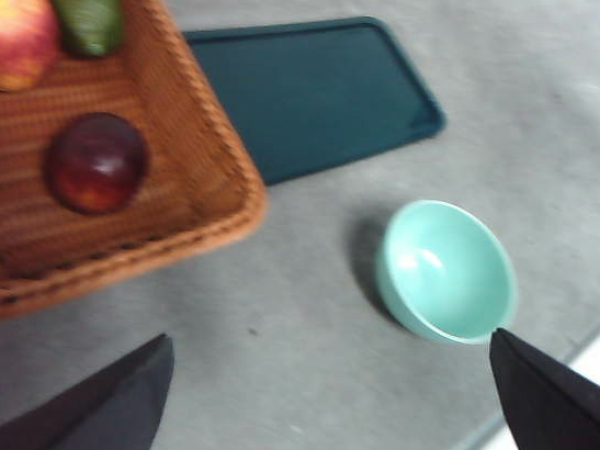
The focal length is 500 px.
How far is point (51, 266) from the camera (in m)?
0.32
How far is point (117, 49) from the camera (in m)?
0.40
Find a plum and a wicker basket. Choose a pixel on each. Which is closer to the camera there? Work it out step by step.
Plum: at (97, 164), depth ≈ 30.5 cm
Wicker basket: at (199, 147), depth ≈ 36.9 cm
Compare the depths: 30.5 < 36.9
Closer: plum
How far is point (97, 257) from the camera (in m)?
0.34
